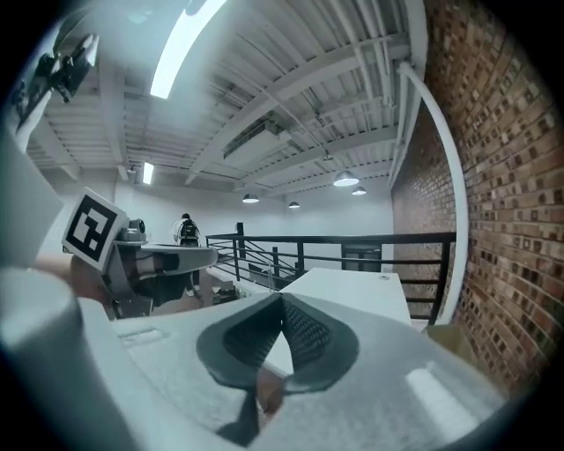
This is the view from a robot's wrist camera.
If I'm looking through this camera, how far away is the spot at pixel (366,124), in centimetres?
201.2 centimetres

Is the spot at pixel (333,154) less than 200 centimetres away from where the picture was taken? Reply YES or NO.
NO

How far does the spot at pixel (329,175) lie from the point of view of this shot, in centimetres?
475.5 centimetres

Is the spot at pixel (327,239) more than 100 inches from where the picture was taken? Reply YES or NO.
NO

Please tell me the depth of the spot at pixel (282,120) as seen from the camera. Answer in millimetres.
2014 millimetres

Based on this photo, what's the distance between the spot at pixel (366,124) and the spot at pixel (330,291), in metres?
3.070 metres

